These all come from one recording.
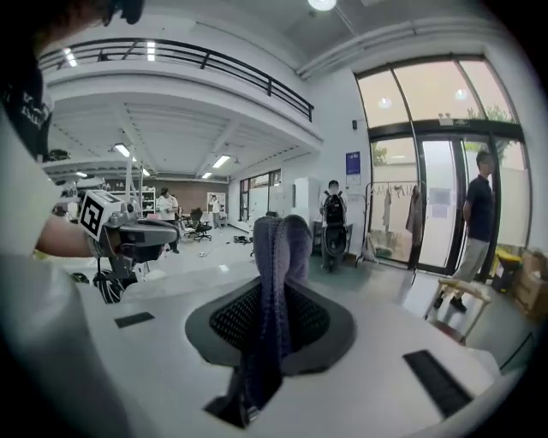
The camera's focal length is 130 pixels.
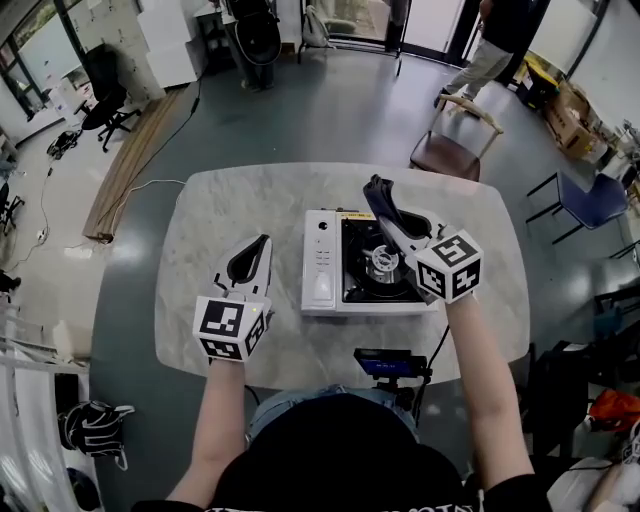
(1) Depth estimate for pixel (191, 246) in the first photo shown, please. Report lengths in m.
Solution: ~3.29 m
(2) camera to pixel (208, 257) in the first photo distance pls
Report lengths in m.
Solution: ~2.81 m
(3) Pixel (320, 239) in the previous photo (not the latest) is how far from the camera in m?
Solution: ~2.70 m
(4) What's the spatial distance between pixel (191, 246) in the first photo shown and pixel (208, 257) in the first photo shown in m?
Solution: ~0.94 m
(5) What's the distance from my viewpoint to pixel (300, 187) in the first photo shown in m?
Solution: ~2.69 m
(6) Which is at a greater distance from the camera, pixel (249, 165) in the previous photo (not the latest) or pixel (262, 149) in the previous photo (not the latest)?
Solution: pixel (249, 165) in the previous photo (not the latest)
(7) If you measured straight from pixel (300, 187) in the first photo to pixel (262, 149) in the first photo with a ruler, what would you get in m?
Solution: ~1.63 m
